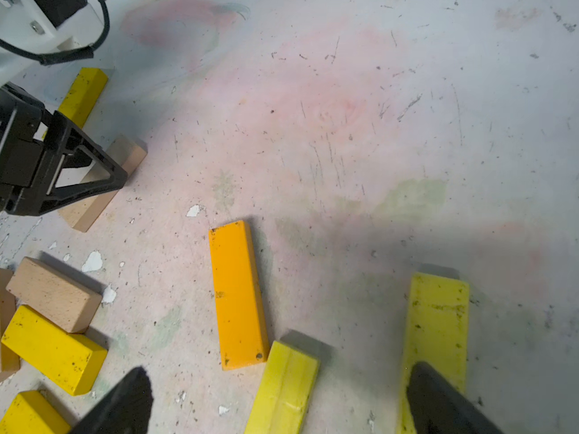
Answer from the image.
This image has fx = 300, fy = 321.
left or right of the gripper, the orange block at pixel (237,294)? It's left for the orange block at pixel (237,294).
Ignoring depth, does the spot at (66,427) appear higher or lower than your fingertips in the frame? The spot at (66,427) is lower in the frame.
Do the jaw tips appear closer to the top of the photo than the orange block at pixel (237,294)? No.
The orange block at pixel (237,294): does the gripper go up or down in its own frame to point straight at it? It's down.
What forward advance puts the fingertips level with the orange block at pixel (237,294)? Roughly 9.3 centimeters.
